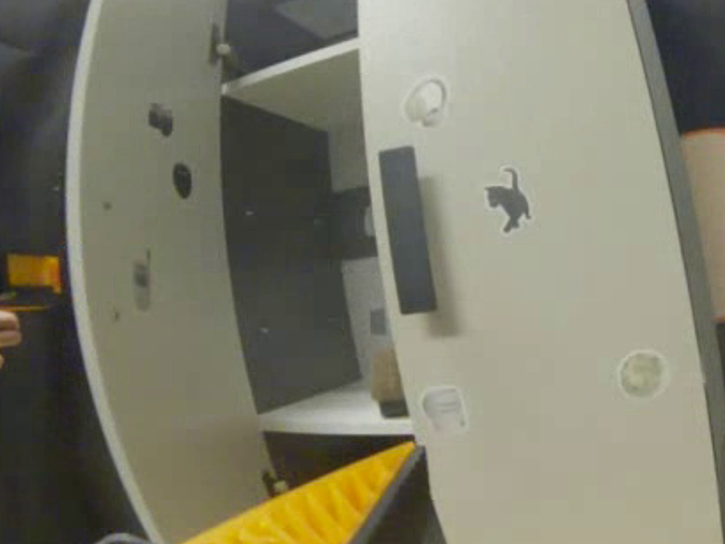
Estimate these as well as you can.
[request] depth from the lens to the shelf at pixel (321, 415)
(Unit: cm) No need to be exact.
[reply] About 62 cm from the camera.
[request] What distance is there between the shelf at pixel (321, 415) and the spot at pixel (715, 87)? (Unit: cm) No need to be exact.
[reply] Somewhere around 73 cm.
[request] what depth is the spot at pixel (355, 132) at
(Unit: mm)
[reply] It's about 864 mm away.
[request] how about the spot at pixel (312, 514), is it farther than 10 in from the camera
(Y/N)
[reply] N.
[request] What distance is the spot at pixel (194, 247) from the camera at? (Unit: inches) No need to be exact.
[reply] Approximately 24 in.
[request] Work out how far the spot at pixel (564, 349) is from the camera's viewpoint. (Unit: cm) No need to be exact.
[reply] Looks like 43 cm.
